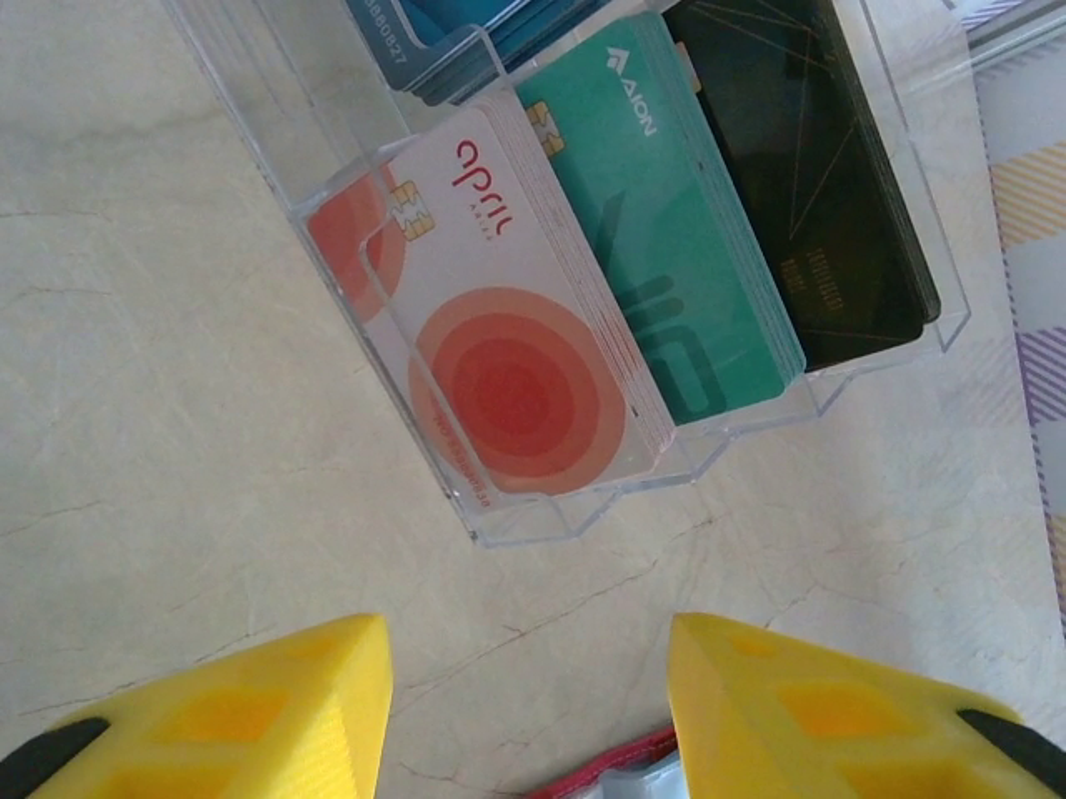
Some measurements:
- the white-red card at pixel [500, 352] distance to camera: 6.0 in
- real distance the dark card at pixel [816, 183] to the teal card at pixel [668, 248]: 1.4 in
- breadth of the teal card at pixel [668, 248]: 1.3 in
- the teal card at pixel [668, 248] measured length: 3.3 in
